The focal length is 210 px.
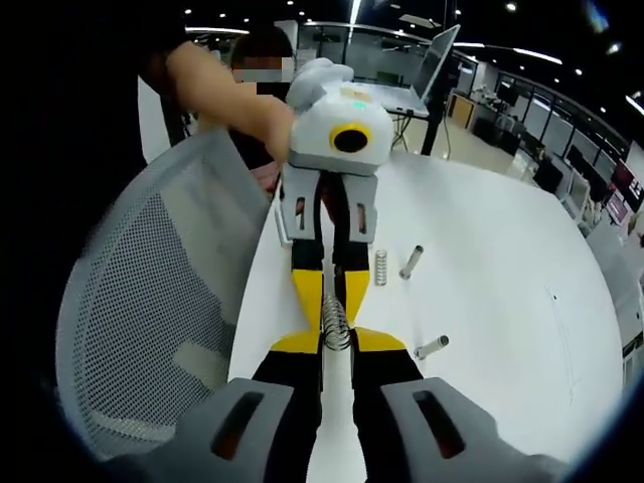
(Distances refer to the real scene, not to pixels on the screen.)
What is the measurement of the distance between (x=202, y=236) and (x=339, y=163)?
0.651 ft

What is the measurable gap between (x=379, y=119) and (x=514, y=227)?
19.74 inches

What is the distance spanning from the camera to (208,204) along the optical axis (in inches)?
9.94

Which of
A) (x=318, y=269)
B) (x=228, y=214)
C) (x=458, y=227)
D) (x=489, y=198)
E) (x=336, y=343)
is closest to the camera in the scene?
(x=336, y=343)

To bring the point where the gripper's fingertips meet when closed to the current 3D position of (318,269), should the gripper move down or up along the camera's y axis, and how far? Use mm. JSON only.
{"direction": "up", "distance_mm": 40}

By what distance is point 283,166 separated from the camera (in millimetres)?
162

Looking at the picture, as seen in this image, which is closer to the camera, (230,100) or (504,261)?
(230,100)

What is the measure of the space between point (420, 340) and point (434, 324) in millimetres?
32

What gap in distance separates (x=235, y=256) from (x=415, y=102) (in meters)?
0.54

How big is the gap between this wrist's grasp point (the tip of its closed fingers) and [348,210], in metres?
0.10

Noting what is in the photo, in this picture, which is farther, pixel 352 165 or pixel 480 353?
pixel 480 353

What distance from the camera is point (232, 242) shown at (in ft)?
0.95

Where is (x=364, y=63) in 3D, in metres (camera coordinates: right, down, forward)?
(0.826, -4.251, 3.855)

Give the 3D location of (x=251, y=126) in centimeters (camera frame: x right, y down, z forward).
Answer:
(-9.0, -12.7, 20.5)

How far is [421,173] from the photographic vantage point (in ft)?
1.61

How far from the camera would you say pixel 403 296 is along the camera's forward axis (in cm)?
26.3

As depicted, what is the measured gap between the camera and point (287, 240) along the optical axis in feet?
0.51

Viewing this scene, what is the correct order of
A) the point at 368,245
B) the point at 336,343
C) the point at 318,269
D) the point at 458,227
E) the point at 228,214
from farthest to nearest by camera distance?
the point at 458,227
the point at 228,214
the point at 368,245
the point at 318,269
the point at 336,343

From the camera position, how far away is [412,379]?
0.193 ft

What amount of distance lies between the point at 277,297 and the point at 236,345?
0.263 ft

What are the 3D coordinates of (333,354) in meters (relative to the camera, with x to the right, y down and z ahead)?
(0.003, 0.127, 0.210)

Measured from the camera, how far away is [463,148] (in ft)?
9.47

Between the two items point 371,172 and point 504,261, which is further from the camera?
point 504,261

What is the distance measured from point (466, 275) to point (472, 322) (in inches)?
3.24

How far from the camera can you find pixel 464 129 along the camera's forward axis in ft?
12.87

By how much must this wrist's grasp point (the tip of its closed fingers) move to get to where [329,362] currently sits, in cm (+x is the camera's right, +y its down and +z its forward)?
(-0.5, 7.2, 7.8)

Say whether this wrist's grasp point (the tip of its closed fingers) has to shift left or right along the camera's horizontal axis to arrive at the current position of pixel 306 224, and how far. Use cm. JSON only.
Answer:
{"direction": "left", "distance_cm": 2.2}
